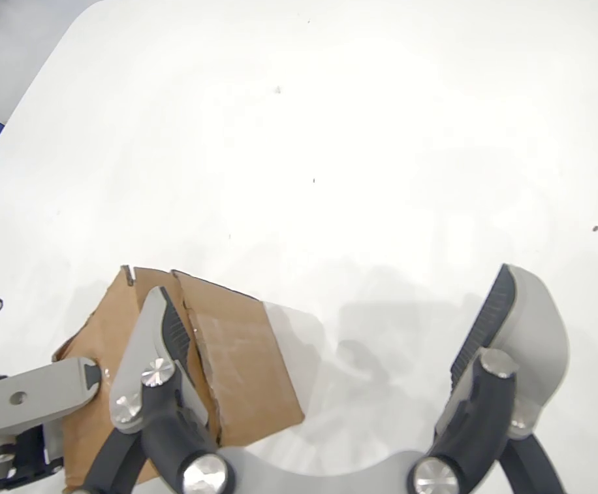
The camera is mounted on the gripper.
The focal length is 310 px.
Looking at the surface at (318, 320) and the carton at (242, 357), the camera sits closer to the carton at (242, 357).
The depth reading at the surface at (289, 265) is 21.6 cm.
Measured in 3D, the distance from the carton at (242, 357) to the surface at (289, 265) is 7.8 cm.
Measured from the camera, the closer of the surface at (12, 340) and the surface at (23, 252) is the surface at (12, 340).
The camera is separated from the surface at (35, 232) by 36.5 cm.
